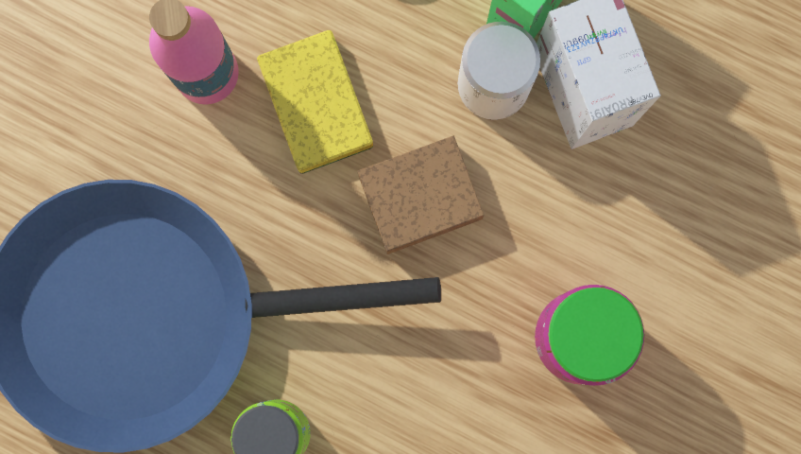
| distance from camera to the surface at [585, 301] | 1.3 m |
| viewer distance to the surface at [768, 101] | 1.5 m |
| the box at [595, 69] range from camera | 1.3 m |
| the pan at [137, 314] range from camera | 1.4 m |
